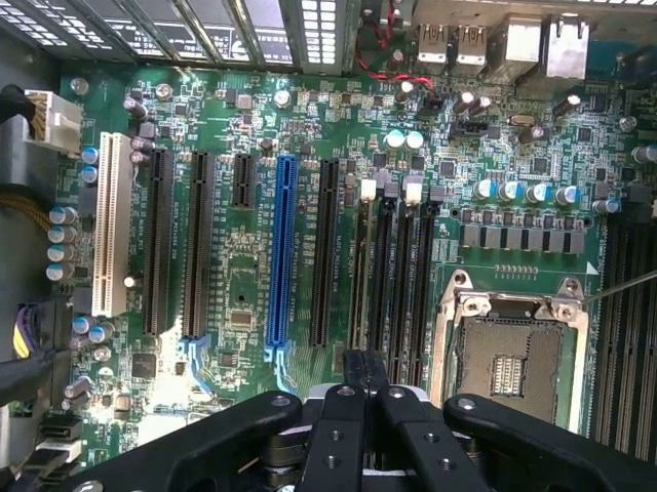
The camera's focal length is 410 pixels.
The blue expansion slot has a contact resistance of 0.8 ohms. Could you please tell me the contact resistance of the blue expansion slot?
The contact resistance of the blue expansion slot is 0.8 ohms.
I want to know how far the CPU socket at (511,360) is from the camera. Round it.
approximately 0.20 metres
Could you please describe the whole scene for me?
A green circuit board full of slots, capacitors and chips is mounted inside a metal computer case. Black gripper fingers reach in from the bottom of the view. Some cables are visible along the left side, and a thin red wire is near the top.
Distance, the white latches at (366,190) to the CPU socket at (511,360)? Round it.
approximately 0.11 metres
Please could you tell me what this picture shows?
It shows the inside of an open computer case with a green motherboard, seen from above a black robotic gripper.
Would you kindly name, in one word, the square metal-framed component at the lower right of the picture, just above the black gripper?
Socket
